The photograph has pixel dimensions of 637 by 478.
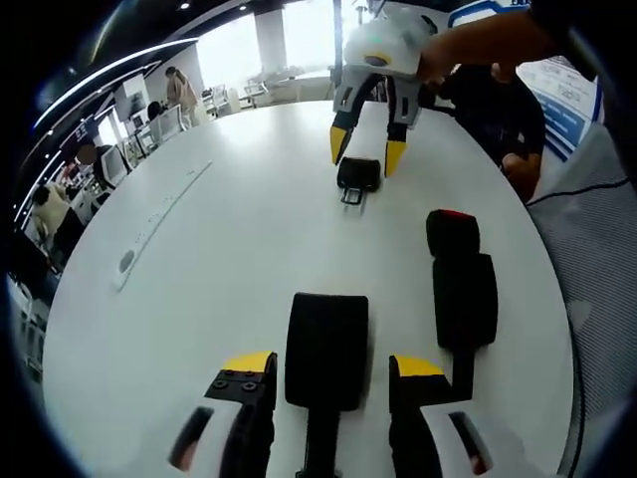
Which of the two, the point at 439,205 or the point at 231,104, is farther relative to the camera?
the point at 231,104

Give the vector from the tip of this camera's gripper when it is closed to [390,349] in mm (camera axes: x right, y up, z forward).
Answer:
(40, -8, 18)

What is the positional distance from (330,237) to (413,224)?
86 mm

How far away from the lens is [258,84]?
292.5 cm

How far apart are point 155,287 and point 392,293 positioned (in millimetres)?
241

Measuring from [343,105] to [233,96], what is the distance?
172.57 inches

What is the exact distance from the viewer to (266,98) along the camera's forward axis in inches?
121.87

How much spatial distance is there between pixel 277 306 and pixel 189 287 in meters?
0.096

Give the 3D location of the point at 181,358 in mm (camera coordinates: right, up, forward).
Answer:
(-123, -86, 128)

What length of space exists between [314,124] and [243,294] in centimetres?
38.3

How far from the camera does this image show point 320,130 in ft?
1.184

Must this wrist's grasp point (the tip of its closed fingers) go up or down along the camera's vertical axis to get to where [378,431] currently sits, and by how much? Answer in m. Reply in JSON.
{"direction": "down", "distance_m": 0.057}

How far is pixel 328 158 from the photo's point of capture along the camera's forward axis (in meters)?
0.286

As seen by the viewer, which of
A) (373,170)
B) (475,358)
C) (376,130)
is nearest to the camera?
(475,358)

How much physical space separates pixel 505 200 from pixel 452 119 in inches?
15.76

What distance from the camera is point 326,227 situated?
20.4 cm

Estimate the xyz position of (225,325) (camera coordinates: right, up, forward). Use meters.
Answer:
(-0.084, -0.056, 0.148)

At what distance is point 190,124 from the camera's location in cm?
201.5

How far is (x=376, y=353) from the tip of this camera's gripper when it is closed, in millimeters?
35

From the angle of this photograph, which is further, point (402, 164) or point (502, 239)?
point (402, 164)

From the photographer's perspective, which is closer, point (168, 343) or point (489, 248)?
point (168, 343)

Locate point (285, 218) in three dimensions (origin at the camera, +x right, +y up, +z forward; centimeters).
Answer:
(-4.6, 3.8, 21.5)

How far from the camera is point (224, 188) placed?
26.3 centimetres

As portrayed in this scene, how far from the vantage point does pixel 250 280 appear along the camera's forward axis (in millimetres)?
173

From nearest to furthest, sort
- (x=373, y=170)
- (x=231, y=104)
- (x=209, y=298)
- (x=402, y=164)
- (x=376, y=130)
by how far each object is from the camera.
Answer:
1. (x=209, y=298)
2. (x=373, y=170)
3. (x=402, y=164)
4. (x=376, y=130)
5. (x=231, y=104)

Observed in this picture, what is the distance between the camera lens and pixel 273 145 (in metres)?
0.333

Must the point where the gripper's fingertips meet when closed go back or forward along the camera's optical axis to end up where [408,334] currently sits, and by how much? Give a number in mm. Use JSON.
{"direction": "forward", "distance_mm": 23}
